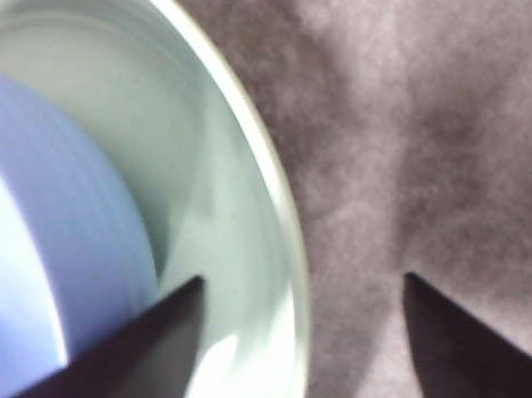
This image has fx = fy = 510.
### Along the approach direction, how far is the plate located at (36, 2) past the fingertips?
Approximately 0.056 meters.

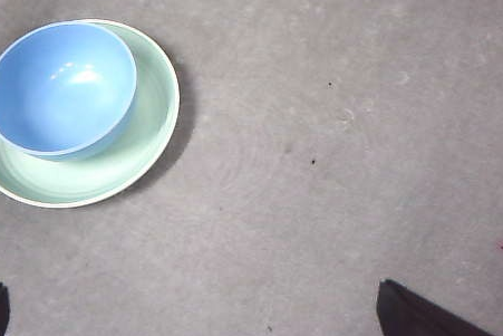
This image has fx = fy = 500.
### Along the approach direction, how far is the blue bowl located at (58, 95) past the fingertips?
Approximately 0.380 meters.

